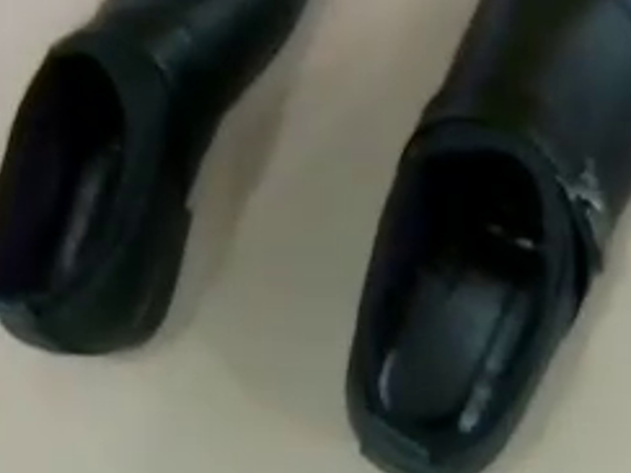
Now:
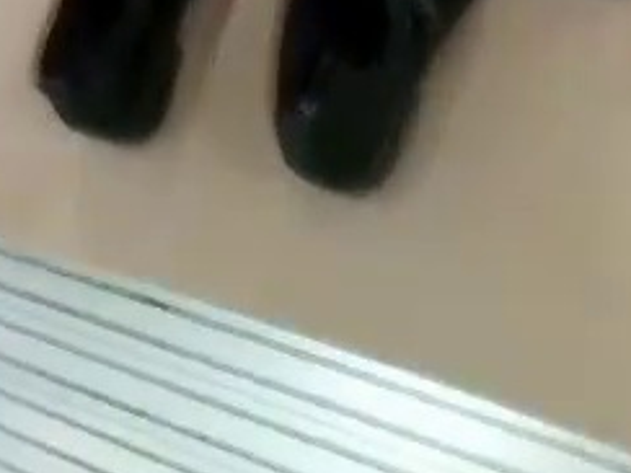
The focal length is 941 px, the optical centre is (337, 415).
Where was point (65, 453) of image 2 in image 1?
out of view
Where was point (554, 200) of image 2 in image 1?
out of view
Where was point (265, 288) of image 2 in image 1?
out of view
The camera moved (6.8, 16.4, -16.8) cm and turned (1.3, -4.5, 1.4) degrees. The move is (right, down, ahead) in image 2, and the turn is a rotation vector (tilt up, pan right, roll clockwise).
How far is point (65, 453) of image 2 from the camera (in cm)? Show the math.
Same point in image 1: out of view, so can't triangulate
Depth ≈ 78.8 cm
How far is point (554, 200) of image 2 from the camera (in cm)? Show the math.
Same point in image 1: out of view, so can't triangulate
Depth ≈ 53.2 cm
